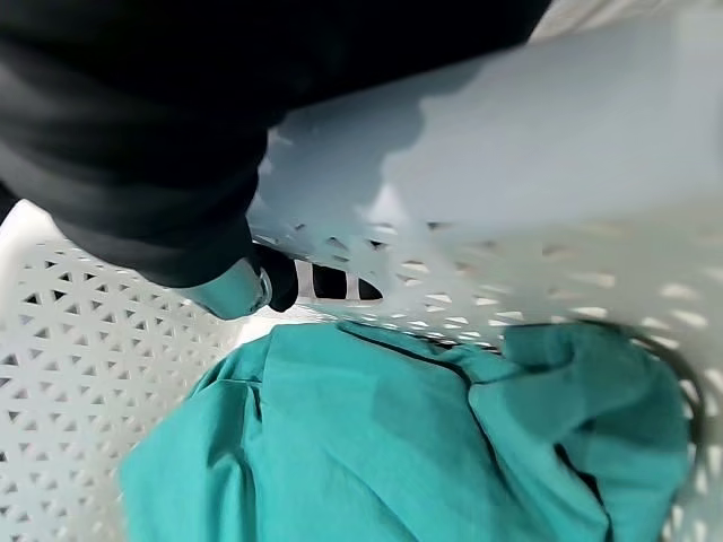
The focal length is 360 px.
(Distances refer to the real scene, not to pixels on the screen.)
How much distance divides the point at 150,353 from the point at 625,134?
0.758 ft

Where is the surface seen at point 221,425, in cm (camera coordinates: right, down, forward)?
(-5.7, 6.4, 16.7)

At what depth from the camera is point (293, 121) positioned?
0.212 feet

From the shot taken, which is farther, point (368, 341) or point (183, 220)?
point (368, 341)

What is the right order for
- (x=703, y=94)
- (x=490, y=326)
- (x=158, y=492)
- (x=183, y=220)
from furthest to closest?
(x=158, y=492) > (x=490, y=326) > (x=183, y=220) > (x=703, y=94)

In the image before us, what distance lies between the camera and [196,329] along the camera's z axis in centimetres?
23.1

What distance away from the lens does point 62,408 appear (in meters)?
0.178

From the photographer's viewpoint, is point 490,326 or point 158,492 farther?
point 158,492

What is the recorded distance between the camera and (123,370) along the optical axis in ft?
0.657

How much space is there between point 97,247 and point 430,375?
11.6 centimetres

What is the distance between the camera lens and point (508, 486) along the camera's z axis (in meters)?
0.117

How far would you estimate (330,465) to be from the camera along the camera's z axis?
5.34 inches

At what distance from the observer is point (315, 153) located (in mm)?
66

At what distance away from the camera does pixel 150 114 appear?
4.4cm

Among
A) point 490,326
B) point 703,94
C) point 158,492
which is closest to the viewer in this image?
point 703,94

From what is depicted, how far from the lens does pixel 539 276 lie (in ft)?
0.234

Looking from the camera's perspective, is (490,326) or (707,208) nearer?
(707,208)

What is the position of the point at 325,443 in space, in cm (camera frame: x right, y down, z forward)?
(-0.7, 6.1, 13.9)

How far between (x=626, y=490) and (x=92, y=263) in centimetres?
23.0

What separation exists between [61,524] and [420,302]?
0.220 m

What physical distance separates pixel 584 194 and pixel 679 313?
4.4cm

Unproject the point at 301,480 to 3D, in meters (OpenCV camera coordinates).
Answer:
(-0.016, 0.075, 0.139)

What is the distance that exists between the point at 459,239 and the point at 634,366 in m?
0.070
